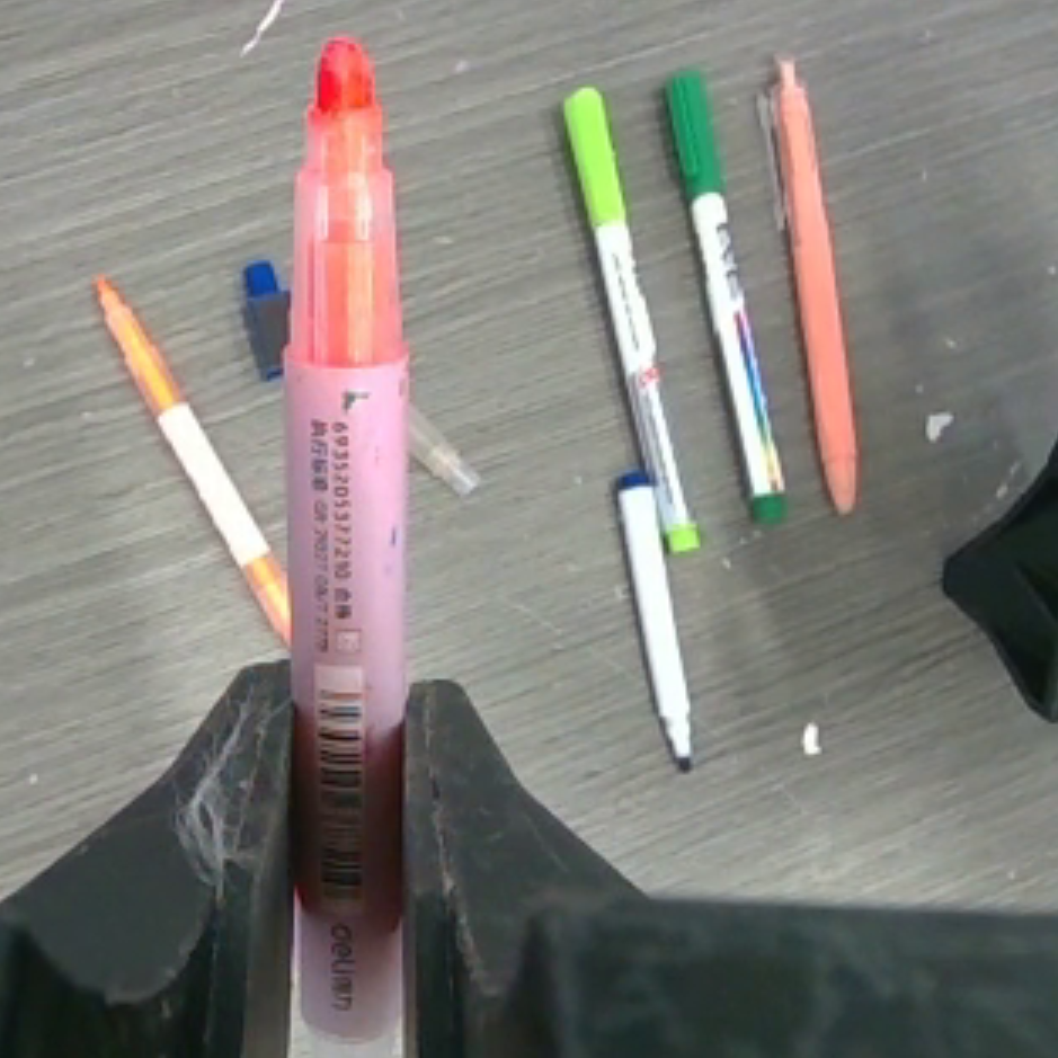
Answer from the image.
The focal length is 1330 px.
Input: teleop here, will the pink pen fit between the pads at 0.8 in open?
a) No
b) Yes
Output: b
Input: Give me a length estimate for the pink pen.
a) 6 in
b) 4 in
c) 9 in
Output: b
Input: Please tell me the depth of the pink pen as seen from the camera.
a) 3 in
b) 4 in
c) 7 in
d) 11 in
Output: b
